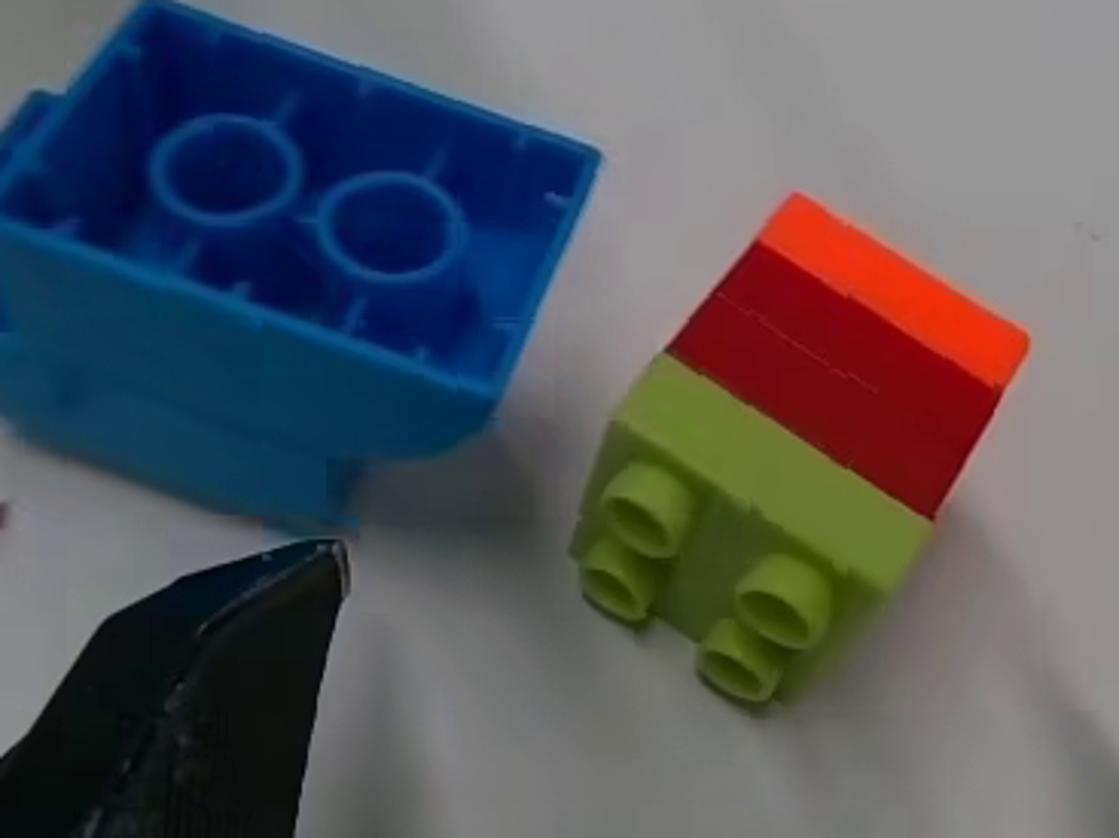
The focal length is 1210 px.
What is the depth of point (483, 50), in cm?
17.5
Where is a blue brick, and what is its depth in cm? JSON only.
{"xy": [242, 269], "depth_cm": 10.5}
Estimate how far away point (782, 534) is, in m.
0.112
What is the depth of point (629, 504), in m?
0.121
